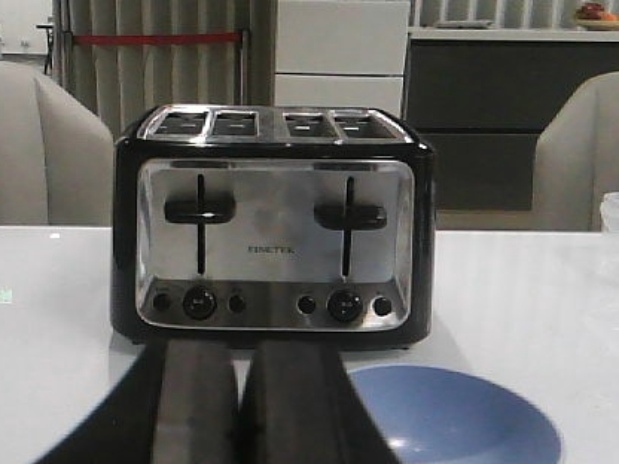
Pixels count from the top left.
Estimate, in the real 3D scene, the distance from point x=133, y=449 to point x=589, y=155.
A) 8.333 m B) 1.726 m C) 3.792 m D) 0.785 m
B
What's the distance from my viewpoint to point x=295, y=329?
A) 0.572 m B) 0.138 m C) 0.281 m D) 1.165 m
A
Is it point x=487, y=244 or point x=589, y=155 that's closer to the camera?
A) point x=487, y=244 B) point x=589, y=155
A
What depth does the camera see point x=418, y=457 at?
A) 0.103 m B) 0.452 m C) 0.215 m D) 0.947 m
B
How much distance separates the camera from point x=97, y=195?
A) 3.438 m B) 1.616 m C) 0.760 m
B
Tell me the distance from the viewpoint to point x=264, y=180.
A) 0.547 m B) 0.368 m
A
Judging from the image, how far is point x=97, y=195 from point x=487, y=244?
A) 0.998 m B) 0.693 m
A
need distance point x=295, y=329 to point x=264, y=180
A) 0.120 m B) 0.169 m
A
